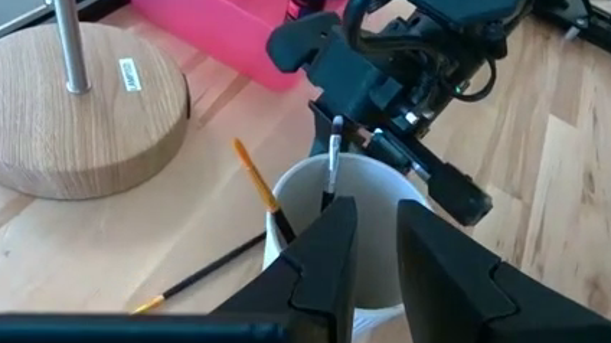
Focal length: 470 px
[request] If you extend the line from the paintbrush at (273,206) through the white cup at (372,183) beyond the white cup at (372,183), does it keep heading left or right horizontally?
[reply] right
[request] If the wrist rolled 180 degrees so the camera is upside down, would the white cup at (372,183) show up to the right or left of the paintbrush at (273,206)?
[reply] left
